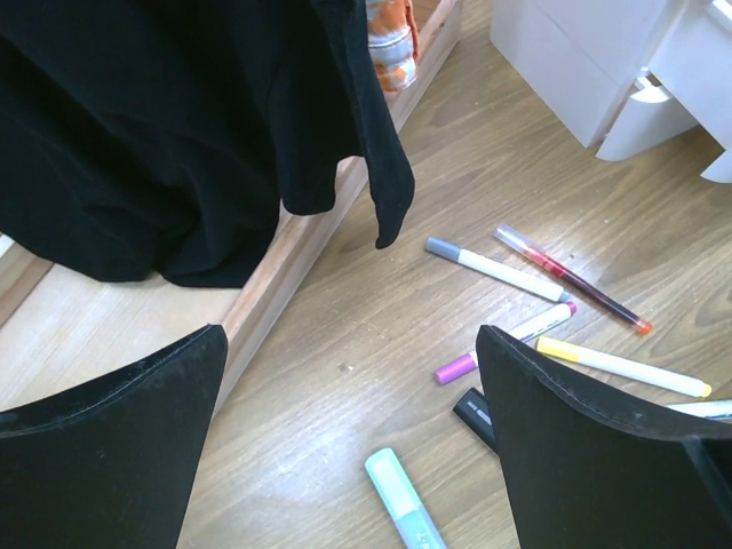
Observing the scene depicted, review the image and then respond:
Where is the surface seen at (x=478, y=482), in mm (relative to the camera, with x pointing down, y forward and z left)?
(146, 322, -79)

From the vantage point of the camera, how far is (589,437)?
0.074 metres

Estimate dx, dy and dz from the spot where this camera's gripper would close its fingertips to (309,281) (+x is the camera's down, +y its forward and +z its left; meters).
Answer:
(-0.017, 0.243, 0.046)

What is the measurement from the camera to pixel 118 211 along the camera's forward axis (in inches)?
12.40

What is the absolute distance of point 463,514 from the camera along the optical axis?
31.5 cm

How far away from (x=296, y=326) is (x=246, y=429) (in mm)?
90

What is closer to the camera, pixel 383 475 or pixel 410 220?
pixel 383 475

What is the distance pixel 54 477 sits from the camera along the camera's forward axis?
0.070 meters

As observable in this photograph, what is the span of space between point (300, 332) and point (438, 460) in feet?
0.488

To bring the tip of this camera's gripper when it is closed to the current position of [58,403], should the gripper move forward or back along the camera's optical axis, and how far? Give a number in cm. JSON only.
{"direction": "back", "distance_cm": 6.5}

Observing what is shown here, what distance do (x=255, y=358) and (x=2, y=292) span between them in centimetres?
23.6

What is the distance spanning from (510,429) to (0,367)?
0.450 metres

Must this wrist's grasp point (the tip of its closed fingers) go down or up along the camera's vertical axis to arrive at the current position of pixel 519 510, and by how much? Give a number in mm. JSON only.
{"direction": "down", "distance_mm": 38}

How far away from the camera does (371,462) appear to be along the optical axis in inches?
12.64

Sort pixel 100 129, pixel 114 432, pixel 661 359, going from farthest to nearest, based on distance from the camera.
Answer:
pixel 661 359 → pixel 100 129 → pixel 114 432

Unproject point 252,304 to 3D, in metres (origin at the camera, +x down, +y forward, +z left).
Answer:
(0.019, 0.335, 0.087)

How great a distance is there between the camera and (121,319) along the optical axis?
39.1cm

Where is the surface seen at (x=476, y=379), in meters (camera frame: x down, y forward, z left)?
(0.077, 0.348, -0.083)

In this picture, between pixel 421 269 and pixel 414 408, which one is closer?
pixel 414 408

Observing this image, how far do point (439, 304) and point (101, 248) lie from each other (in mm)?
274

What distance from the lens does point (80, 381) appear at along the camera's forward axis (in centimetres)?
37.3

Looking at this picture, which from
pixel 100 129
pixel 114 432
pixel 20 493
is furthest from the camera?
pixel 100 129

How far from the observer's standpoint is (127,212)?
319 mm

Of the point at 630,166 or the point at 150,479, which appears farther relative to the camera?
the point at 630,166

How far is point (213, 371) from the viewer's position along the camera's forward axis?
0.139 m

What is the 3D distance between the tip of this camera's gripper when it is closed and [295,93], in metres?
0.150

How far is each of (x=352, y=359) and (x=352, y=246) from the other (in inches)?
3.98
